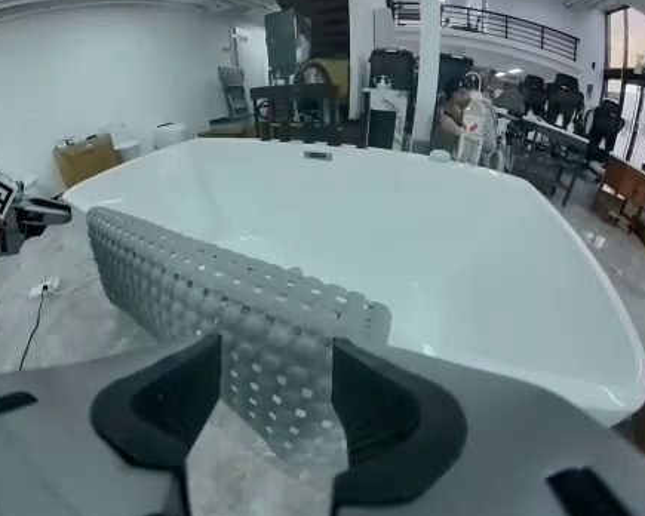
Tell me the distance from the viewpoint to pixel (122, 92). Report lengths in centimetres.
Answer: 174.9 centimetres
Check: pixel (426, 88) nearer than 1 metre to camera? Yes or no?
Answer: No
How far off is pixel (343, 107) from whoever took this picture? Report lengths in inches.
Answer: 105.1 inches
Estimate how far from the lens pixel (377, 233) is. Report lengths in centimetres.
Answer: 80.5 centimetres
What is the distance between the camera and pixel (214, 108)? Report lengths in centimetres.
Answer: 325.7 centimetres
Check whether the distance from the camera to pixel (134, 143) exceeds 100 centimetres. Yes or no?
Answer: Yes
